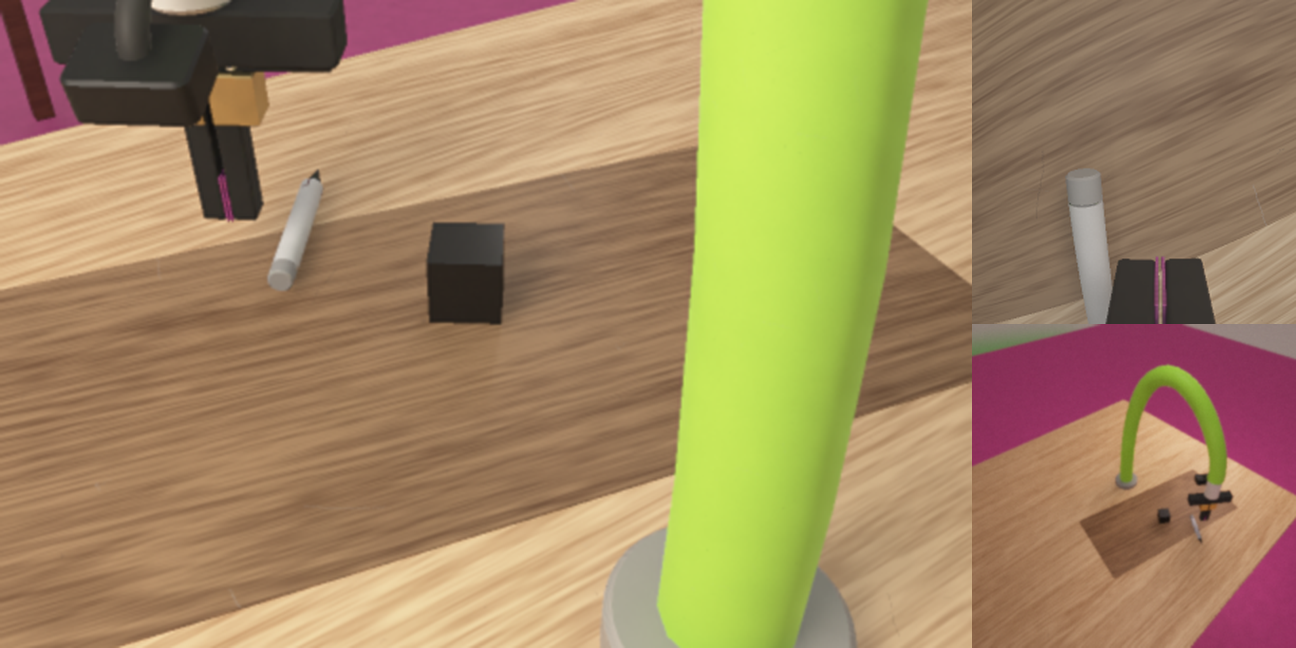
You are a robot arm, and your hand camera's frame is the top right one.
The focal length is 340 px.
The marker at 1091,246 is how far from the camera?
I'd estimate 13.4 centimeters.
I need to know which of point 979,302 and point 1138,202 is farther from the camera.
Point 979,302 sits farther back.
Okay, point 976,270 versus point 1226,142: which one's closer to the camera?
The closer one is point 1226,142.
